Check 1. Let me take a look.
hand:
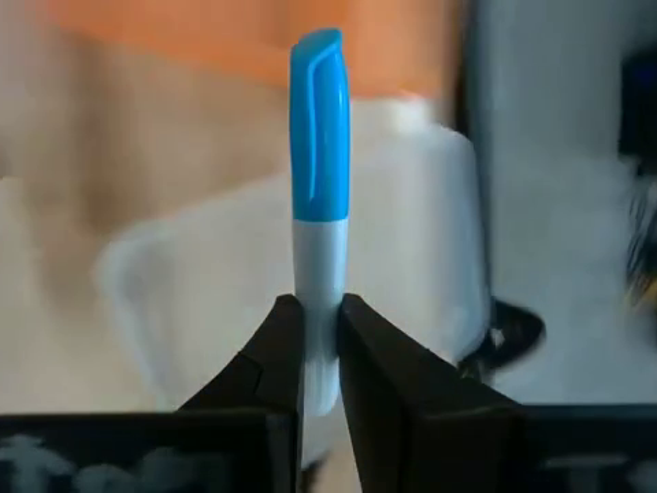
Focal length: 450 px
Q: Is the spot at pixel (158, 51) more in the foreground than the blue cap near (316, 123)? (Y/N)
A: N.
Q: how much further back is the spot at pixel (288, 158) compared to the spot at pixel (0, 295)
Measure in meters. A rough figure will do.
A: Approximately 0.07 meters.
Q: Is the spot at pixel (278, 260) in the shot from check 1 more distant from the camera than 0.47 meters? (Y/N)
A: N.
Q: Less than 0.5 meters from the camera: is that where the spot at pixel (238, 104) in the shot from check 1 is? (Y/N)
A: Y.
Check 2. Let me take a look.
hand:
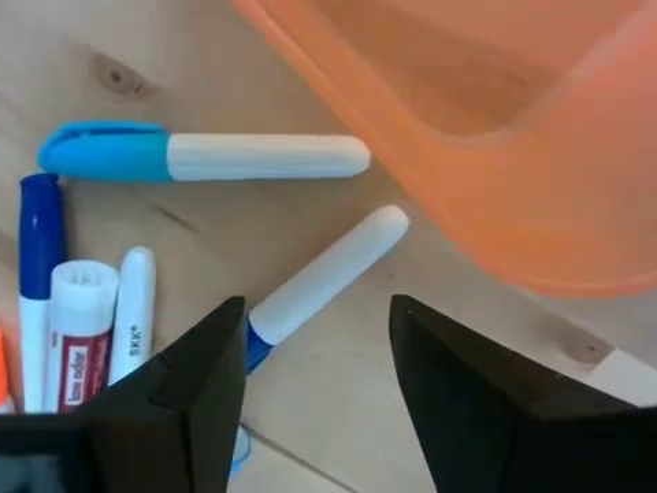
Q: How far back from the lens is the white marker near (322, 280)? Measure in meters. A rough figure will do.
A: Approximately 0.12 meters.
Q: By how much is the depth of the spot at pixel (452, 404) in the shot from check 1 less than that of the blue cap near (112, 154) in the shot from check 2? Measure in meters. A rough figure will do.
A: 0.05 meters.
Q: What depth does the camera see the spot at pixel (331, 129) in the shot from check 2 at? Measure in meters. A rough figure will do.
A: Approximately 0.12 meters.
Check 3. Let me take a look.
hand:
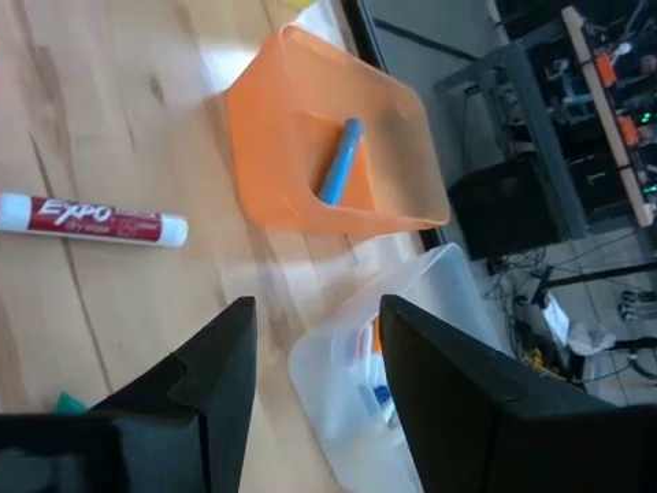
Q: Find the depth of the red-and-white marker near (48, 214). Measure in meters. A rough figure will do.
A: Approximately 0.19 meters.
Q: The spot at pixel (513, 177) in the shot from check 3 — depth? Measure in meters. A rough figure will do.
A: Approximately 2.55 meters.
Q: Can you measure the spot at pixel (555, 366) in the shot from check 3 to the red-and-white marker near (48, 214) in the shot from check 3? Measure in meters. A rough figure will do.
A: Approximately 3.38 meters.
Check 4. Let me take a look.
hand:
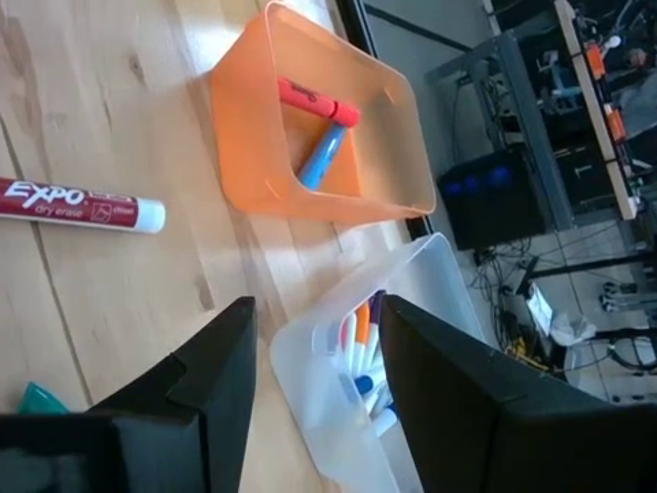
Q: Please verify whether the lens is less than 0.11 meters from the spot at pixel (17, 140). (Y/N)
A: N.
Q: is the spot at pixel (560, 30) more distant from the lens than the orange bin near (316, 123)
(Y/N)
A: Y.
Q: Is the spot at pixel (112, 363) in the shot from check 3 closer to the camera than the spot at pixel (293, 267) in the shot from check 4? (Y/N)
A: Y.
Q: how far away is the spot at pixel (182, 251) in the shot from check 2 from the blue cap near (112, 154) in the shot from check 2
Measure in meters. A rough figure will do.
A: Approximately 0.03 meters.
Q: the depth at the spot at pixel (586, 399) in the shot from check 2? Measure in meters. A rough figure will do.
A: Approximately 0.07 meters.
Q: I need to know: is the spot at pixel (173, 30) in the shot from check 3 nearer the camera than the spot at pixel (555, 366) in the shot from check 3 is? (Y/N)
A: Y.
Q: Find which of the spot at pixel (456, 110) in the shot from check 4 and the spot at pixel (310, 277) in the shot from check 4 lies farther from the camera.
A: The spot at pixel (456, 110) in the shot from check 4.
